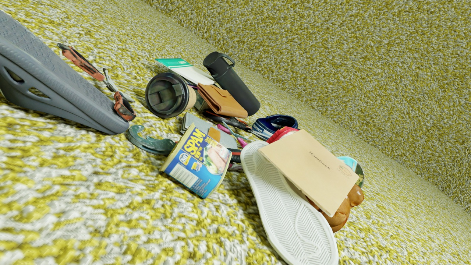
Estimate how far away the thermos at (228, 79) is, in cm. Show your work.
Edges: (211, 52), (255, 112)
Physical size across the view ≈ 23.7 cm
Size in pixels = √((255 − 211)² + (112 − 52)²) = 74 px
Focal length ≈ 340 px
Distance = focal length × physical size / size in pixels = 340 × 23.7 / 74 = 108.9 cm
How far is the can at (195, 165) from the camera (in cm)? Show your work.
Edges: (174, 147), (222, 180)
Physical size across the view ≈ 9.1 cm
Size in pixels = √((222 − 174)² + (180 − 147)²) = 58 px
Distance = focal length × physical size / size in pixels = 340 × 9.1 / 58 = 53.3 cm
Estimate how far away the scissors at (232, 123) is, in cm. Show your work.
Edges: (202, 112), (268, 138)
Physical size across the view ≈ 18.7 cm
Size in pixels = √((268 − 202)² + (138 − 112)²) = 71 px
Distance = focal length × physical size / size in pixels = 340 × 18.7 / 71 = 89.5 cm
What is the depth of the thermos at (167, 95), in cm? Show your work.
Edges: (145, 95), (196, 95)
Physical size across the view ≈ 11.1 cm
Size in pixels = 196 − 145 = 51 px
Distance = focal length × physical size / size in pixels = 340 × 11.1 / 51 = 74.0 cm
